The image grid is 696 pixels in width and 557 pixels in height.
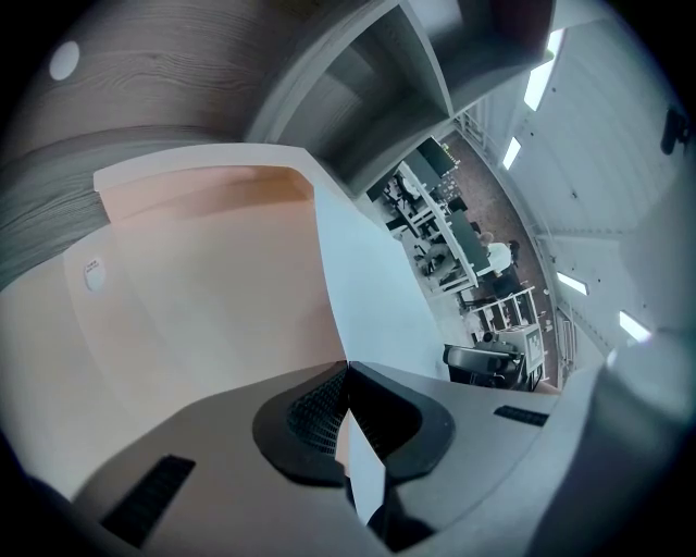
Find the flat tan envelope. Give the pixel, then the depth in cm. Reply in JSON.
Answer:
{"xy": [207, 317], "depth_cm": 10.2}

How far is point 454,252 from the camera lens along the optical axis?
197.2 centimetres

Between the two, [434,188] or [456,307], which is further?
[456,307]

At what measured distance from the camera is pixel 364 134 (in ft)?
1.026

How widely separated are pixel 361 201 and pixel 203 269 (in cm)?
37.3

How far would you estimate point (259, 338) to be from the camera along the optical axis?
0.405 ft

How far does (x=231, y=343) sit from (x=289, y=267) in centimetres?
9.4

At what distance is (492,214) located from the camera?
3375 mm

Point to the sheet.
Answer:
[364,293]

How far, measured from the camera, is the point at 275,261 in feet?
0.528

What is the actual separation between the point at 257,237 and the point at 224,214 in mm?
42

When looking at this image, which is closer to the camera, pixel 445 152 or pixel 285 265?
pixel 285 265

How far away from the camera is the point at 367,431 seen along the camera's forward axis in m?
0.081

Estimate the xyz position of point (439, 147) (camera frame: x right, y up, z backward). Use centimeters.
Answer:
(121.2, 176.0, -161.1)

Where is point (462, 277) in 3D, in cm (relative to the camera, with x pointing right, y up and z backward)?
(189.2, 6.7, -236.0)

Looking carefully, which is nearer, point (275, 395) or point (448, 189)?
point (275, 395)

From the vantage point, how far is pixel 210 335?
9.9 centimetres

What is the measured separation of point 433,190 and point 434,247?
91.8 centimetres

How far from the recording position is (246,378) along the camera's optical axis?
0.104 meters
